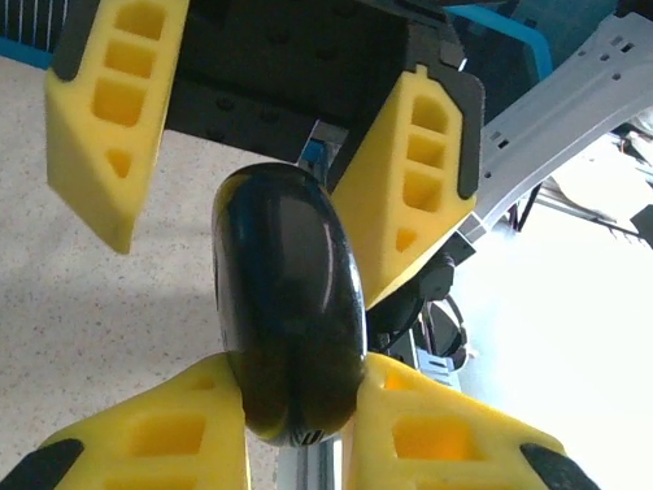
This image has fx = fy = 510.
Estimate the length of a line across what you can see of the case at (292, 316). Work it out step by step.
Actual size ≈ 4.4 cm
Edge pixels: (266, 163), (314, 441)
Size in the image = √((314 - 266)² + (441 - 163)²) = 282 px
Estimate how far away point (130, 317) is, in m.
0.405
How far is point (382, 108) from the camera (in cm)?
14.5
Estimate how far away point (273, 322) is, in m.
0.067
